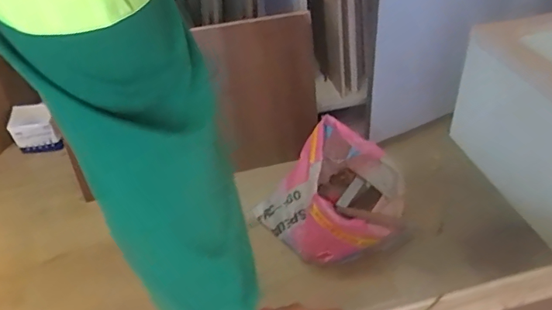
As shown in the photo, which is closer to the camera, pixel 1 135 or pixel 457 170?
pixel 457 170

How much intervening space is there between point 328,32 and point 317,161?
0.48 meters

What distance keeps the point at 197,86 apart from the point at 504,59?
0.56m

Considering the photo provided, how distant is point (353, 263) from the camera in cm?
100.8

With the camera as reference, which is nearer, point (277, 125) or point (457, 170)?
point (457, 170)

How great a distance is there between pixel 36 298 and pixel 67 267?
0.09m

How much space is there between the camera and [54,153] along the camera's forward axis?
4.390ft

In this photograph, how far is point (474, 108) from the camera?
770mm

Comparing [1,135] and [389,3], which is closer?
[389,3]

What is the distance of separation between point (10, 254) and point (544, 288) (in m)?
1.15

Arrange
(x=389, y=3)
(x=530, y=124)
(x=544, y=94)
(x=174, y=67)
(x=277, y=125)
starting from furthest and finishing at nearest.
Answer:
(x=277, y=125) > (x=389, y=3) > (x=530, y=124) > (x=544, y=94) > (x=174, y=67)

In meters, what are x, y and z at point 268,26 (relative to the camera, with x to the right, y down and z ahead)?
(-0.019, -0.328, 1.190)

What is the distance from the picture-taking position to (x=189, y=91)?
292 millimetres

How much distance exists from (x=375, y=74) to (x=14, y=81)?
1057 mm

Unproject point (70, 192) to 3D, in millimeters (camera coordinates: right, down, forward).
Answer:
(-548, 100, 1240)

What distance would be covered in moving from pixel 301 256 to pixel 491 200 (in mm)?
465

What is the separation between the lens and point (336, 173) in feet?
3.77

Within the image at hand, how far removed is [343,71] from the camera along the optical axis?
134.2 cm

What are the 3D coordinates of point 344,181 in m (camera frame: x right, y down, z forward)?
(0.169, 0.066, 1.147)

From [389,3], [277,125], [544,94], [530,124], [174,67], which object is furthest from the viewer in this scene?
[277,125]

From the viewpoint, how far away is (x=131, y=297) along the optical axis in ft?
3.40

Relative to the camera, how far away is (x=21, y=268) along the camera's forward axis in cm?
112.5

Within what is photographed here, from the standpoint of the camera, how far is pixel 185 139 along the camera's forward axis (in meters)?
0.29
